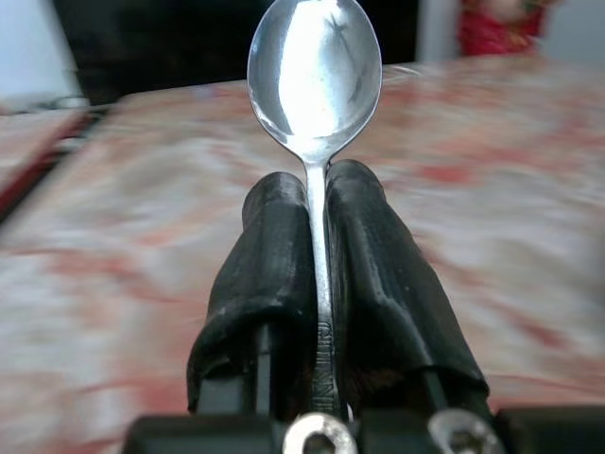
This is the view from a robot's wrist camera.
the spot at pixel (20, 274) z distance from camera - 29.3 cm
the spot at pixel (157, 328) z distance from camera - 24.0 cm
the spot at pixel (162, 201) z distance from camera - 37.7 cm
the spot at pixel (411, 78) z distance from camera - 84.7 cm
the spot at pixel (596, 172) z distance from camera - 38.1 cm
